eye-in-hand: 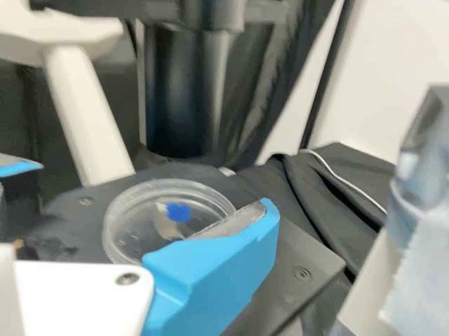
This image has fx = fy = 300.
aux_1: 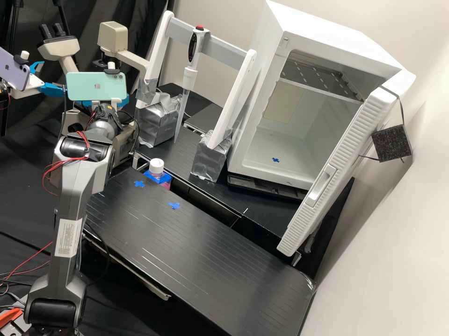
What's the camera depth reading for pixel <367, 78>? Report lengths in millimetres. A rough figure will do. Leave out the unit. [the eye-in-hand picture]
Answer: 949
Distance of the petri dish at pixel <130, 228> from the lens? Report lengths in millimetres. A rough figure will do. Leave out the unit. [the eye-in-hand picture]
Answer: 231
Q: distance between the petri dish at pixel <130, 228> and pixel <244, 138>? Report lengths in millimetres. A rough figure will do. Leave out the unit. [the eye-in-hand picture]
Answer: 1211
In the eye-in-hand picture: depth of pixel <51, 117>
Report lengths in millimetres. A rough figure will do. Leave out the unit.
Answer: 766
